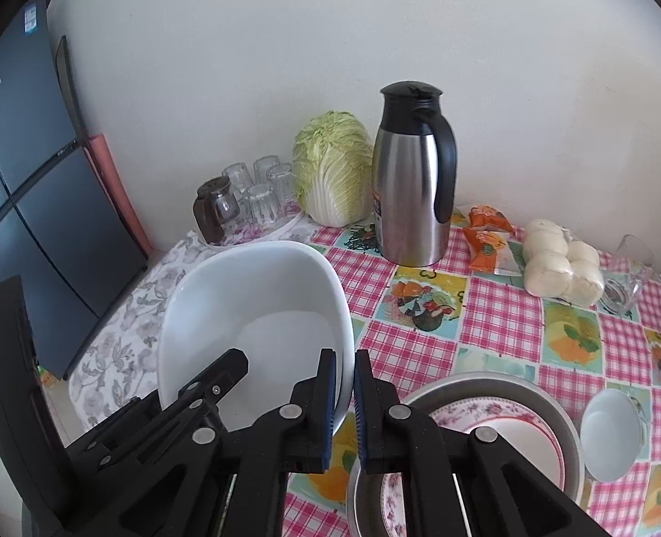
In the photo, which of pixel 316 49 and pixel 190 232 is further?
pixel 190 232

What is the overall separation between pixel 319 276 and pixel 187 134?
0.850 m

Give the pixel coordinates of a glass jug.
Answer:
(628, 276)

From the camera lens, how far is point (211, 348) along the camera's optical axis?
16.2cm

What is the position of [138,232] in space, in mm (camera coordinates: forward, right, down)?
(1322, -1095, -218)

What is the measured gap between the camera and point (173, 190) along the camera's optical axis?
37.69 inches

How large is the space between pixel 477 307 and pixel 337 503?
0.310 meters

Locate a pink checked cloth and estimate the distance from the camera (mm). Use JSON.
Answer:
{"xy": [494, 321], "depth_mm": 332}

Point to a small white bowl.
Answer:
[612,434]

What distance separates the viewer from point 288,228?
0.555 metres

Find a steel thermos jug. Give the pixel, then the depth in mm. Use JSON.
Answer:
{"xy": [410, 175], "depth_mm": 341}

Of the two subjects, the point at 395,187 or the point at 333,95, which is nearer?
the point at 395,187

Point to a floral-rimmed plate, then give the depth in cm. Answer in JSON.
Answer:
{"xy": [481, 410], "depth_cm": 21.3}

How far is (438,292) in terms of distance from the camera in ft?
1.282

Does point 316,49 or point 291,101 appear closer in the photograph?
point 316,49

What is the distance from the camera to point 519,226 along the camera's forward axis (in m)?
0.493

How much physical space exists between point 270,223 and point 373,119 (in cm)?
29.3

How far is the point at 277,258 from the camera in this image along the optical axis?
0.150 meters

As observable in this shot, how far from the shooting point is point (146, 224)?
1288 millimetres

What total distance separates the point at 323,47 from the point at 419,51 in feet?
0.601

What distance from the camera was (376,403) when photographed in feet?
0.257

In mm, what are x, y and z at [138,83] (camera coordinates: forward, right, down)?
(637, -668, -650)

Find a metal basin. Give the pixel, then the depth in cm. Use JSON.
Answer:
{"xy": [559, 418], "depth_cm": 17.5}
